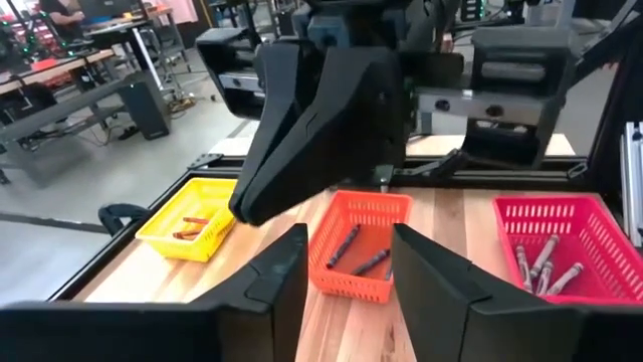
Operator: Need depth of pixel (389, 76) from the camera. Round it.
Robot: The range from the camera to pixel (389, 76) is 12 cm.
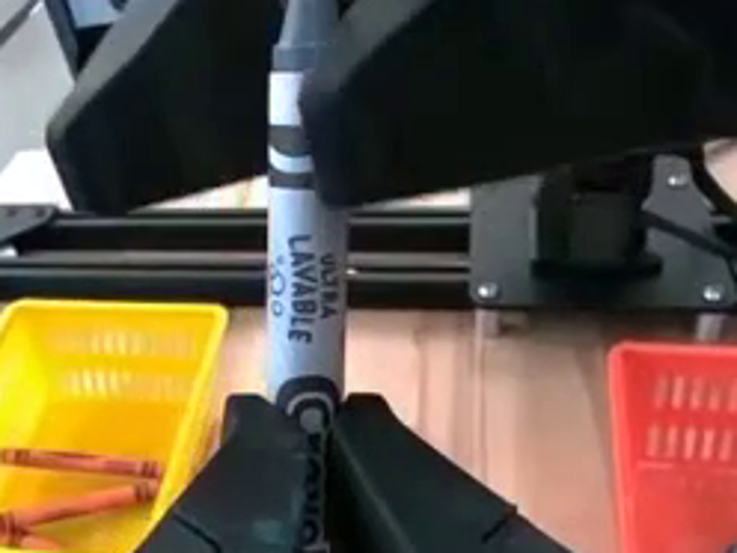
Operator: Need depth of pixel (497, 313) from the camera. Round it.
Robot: The range from the camera to pixel (497, 313) is 51 cm.
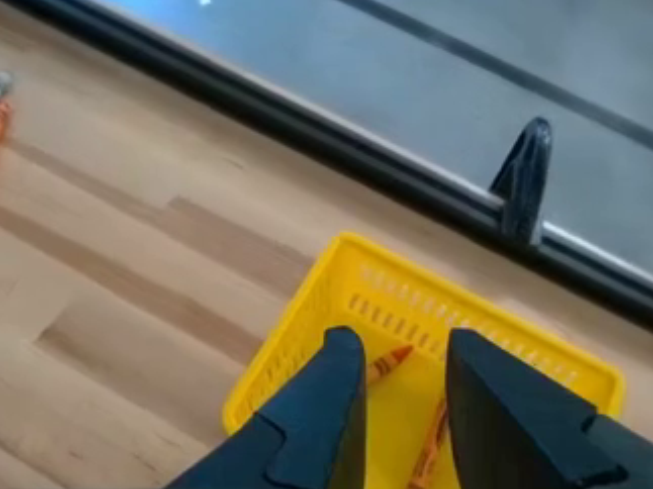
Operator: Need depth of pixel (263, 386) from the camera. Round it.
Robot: The range from the camera to pixel (263, 386) is 29 cm.
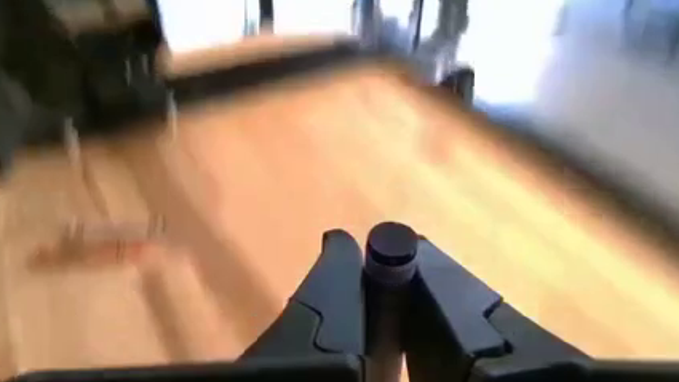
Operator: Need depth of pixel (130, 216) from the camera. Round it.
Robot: The range from the camera to pixel (130, 216) is 47 cm.
